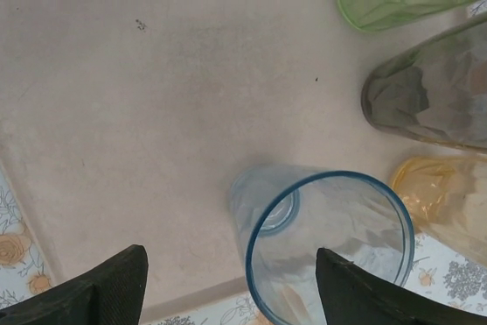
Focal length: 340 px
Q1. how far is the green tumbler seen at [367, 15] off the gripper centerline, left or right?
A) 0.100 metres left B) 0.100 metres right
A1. B

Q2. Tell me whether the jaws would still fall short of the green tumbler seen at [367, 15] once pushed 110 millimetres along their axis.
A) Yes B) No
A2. A

